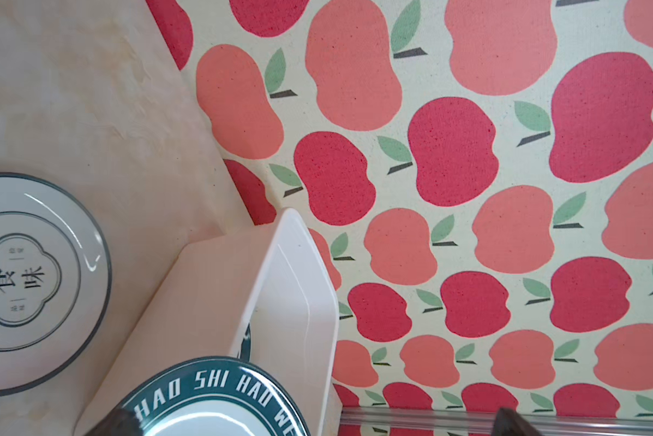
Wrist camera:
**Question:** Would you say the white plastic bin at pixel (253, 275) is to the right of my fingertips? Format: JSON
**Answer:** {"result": false}

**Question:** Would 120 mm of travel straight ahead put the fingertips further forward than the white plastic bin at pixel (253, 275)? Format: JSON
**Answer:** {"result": false}

